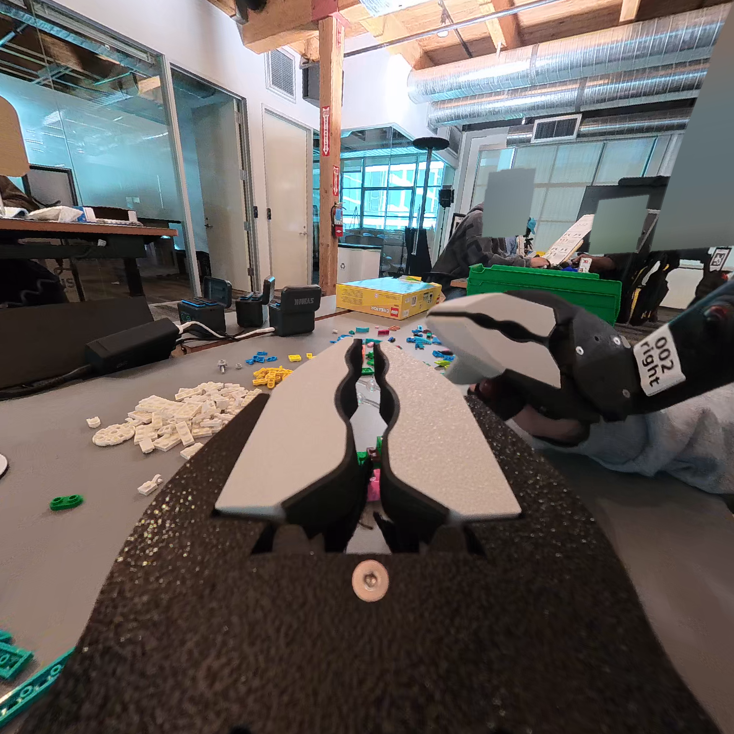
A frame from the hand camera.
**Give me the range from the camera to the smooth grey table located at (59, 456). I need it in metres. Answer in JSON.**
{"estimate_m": 0.235}

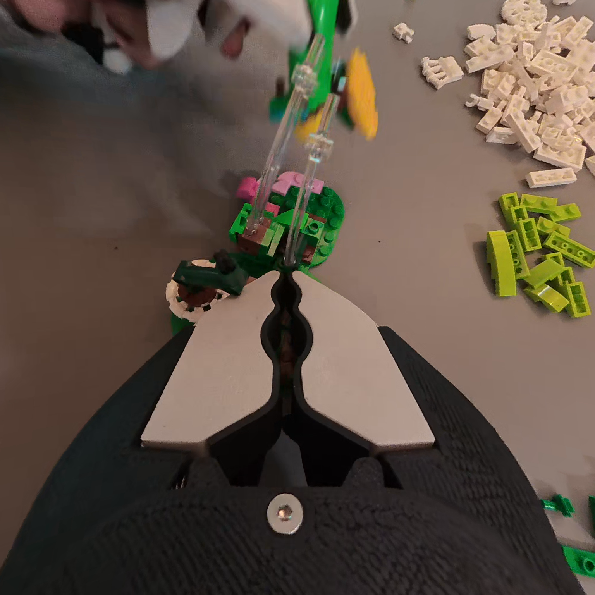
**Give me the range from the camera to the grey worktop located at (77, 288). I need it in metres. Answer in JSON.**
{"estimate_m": 0.152}

